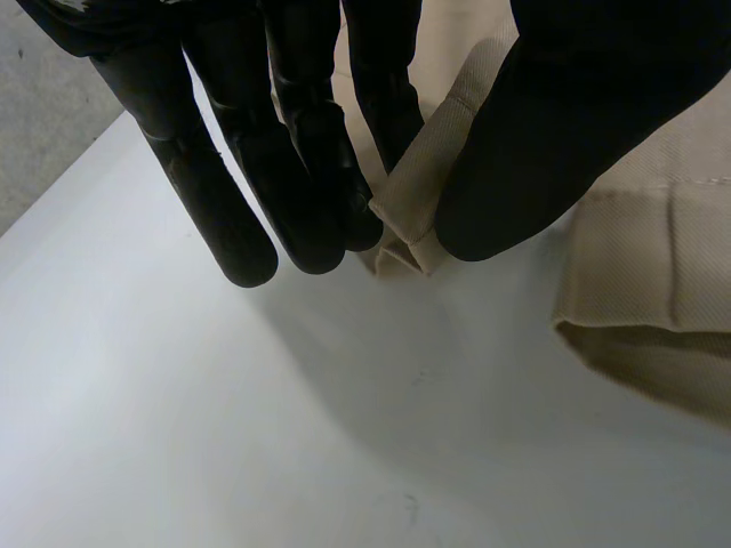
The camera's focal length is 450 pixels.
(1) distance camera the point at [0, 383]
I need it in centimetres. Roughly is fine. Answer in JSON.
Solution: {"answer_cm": 27}
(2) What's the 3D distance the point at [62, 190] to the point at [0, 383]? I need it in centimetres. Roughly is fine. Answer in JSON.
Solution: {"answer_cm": 28}
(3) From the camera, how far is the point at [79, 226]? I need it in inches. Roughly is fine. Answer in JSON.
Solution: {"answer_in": 14}
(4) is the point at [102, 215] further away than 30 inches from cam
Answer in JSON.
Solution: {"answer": false}
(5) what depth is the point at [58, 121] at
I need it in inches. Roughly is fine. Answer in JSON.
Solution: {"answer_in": 20}
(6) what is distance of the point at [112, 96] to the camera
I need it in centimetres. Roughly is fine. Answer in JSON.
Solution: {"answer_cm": 52}
